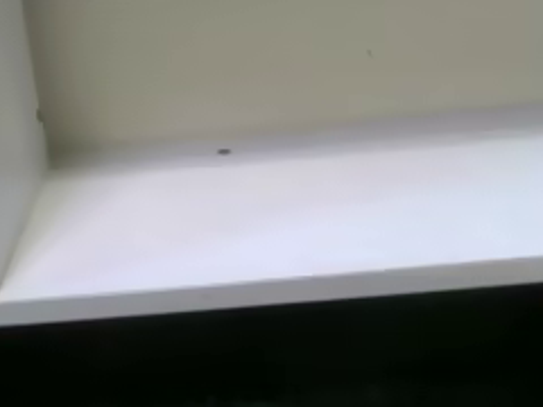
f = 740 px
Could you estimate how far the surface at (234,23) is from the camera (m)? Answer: 0.455m
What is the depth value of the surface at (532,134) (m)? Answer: 0.458m
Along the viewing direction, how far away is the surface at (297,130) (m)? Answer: 0.485m
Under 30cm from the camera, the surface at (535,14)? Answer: nope
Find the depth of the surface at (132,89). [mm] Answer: 461mm
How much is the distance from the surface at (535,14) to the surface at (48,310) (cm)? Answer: 34.9cm
